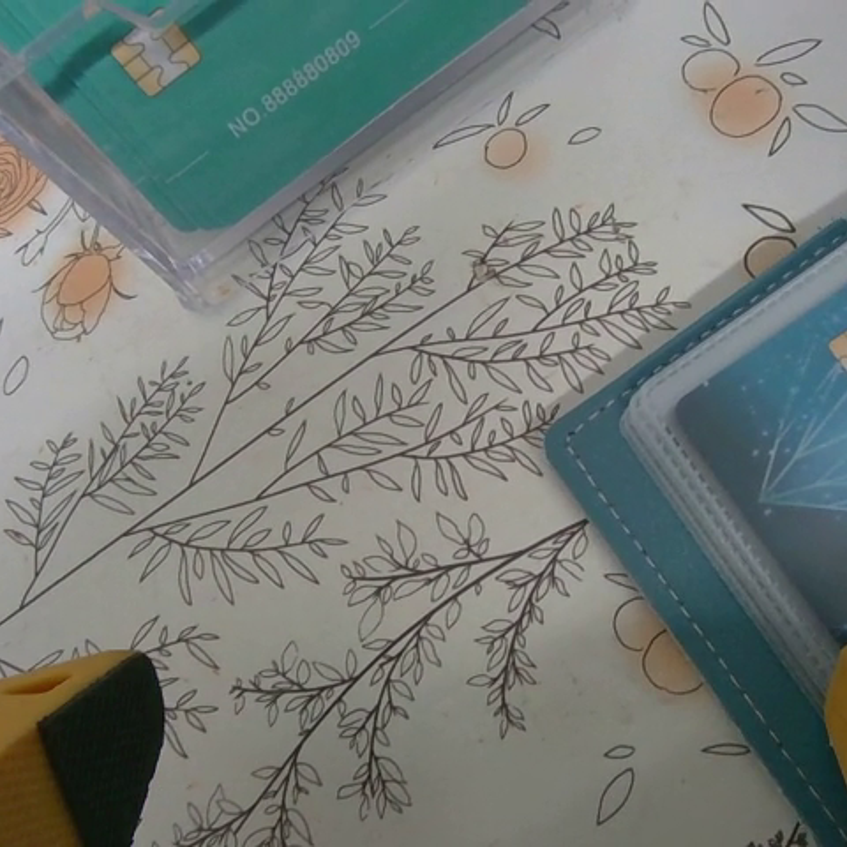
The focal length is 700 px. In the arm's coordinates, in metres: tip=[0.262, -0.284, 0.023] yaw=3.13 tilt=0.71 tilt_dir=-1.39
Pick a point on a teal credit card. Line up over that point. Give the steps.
Teal credit card: at (276, 89)
Spot straight below the gripper: (513, 669)
Gap right in the picture ~ -0.034 m
Gap up in the picture ~ 0.096 m
Picture right, in the arm's axes = (cos(yaw), sin(yaw)) = (cos(3.13), sin(3.13)) = (-1.000, 0.012)
Picture up, in the arm's axes = (-sin(yaw), cos(yaw)) = (-0.012, -1.000)
Move = gap right * picture right + gap up * picture up = -0.034 * (-1.000, 0.012) + 0.096 * (-0.012, -1.000) = (0.033, -0.096) m
Target = tip + move = (0.262, -0.284) + (0.033, -0.096) = (0.295, -0.380) m
Length of the move = sqrt(0.033**2 + (-0.096)**2) = 0.102 m
Lined up already (within 0.02 m)? 0.102 >= 0.02, so no
